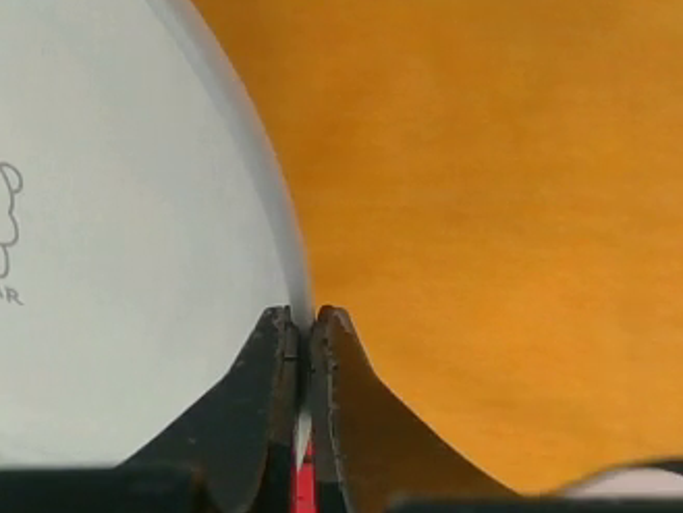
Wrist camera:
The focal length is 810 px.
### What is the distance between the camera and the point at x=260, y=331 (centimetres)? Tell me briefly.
12.8 cm from the camera.

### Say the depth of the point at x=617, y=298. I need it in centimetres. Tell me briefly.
Its depth is about 24.9 cm.

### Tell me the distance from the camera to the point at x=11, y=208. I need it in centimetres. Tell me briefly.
17.7 cm or so.

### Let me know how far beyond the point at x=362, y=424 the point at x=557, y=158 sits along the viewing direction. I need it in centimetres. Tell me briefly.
The point at x=557, y=158 sits 14.8 cm further back.

